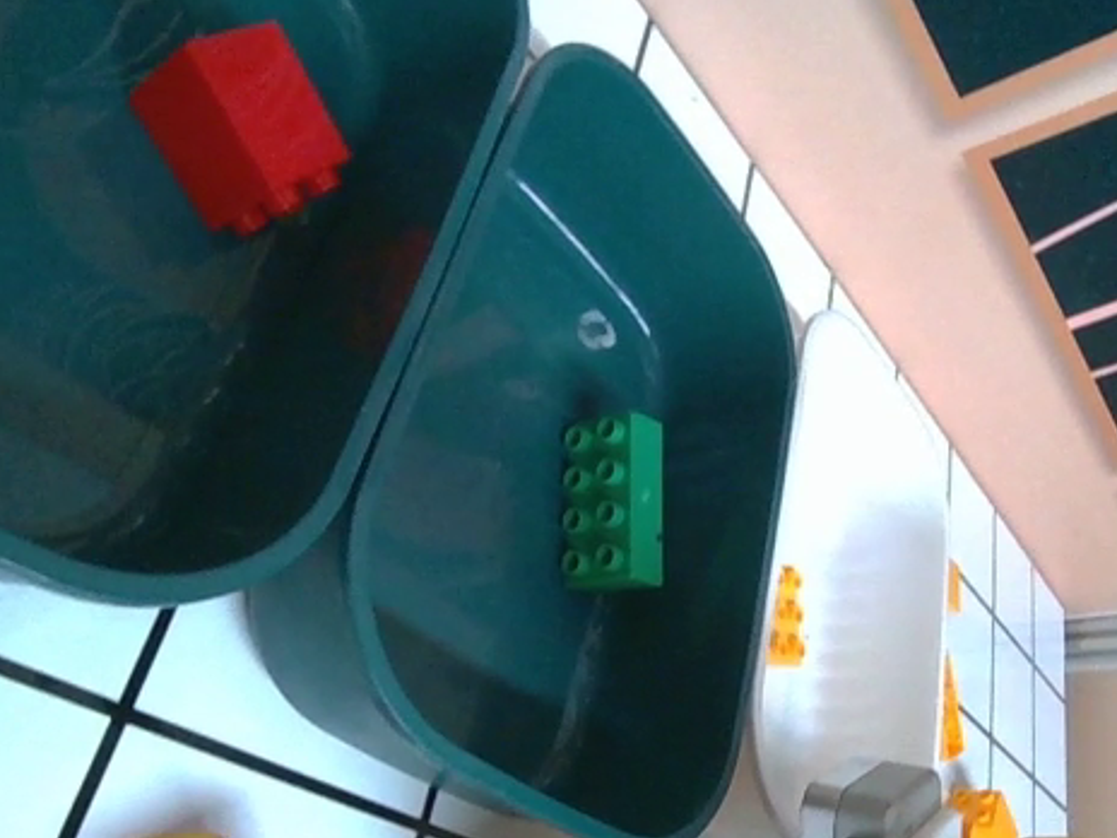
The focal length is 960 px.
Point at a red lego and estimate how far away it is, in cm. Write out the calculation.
Pixel: (234, 114)
Edges: (169, 165), (311, 88)
Size in pixels = √((311 − 169)² + (165 − 88)²) = 162 px
Physical size ≈ 4.3 cm
Distance from the camera = focal length × physical size ÷ size in pixels = 960 × 4.3 ÷ 162 = 25.5 cm
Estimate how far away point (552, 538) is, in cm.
35.3
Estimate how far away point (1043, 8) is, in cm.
43.2
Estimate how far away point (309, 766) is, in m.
0.26
